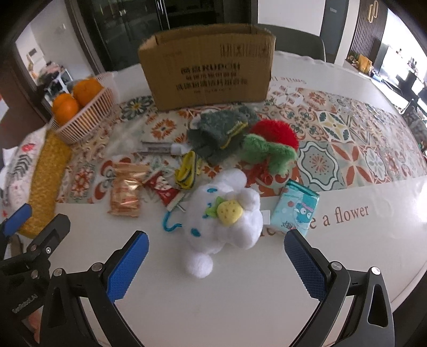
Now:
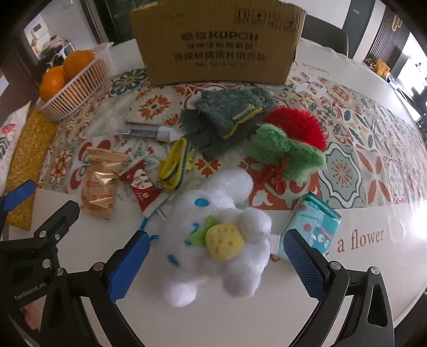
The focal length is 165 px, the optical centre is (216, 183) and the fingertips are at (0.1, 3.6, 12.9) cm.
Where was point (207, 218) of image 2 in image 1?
[216, 198]
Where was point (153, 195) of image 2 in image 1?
[173, 194]
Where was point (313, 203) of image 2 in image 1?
[293, 186]
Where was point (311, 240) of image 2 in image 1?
[295, 212]
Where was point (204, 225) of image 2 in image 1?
[215, 203]
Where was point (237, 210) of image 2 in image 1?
[236, 191]
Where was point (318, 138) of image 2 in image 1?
[290, 139]
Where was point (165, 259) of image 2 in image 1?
[189, 233]
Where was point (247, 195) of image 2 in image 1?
[243, 186]
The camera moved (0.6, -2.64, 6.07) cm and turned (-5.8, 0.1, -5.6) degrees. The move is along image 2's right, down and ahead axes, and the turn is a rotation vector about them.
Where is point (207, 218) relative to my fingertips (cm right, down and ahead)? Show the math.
In image 1: (216, 198)
Lens distortion: small
Without the rotation = (216, 198) rotated by (5.8, -0.1, 5.6) degrees = (215, 181)
Shift in y = 181 − 218 = -37 px
Pixels from centre = 181 − 183 = -2 px
Depth = (focal length × move down − pixels from centre × move ahead) ÷ shift = (165 × (-2.64) − (-2) × 6.07) ÷ (-37) = (-435.6 − (-12.14)) ÷ (-37) = -423.46 ÷ (-37) = 11.4 cm
Right of the camera = (x − centre x) × depth ÷ focal length = (207 − 216) × 11.4 ÷ 165 = -0.6 cm
Down from the camera = (y − centre y) × depth ÷ focal length = (218 − 183) × 11.4 ÷ 165 = 2.4 cm
Offset = (right, down, depth) − fingertips = (-0.6, 2.4, 11.4) − (0.1, 3.6, 12.9) = (-0.7, -1.2, -1.5) cm
Would the fingertips close on that exact spot? maybe
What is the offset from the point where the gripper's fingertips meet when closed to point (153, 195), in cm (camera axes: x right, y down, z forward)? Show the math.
In image 1: (173, 194)
Lens distortion: small
Without the rotation = (173, 194) rotated by (5.8, -0.1, 5.6) degrees = (173, 173)
Shift in y = 173 − 195 = -22 px
Pixels from centre = 173 − 183 = -10 px
Depth = (focal length × move down − pixels from centre × move ahead) ÷ shift = (165 × (-2.64) − (-10) × 6.07) ÷ (-22) = (-435.6 − (-60.7)) ÷ (-22) = -374.9 ÷ (-22) = 17.0 cm
Right of the camera ≈ -6.8 cm
Down from the camera ≈ 1.3 cm
Offset = (right, down, depth) − fingertips = (-6.8, 1.3, 17.0) − (0.1, 3.6, 12.9) = (-6.9, -2.3, 4.1) cm
Would the fingertips close on that exact spot? no
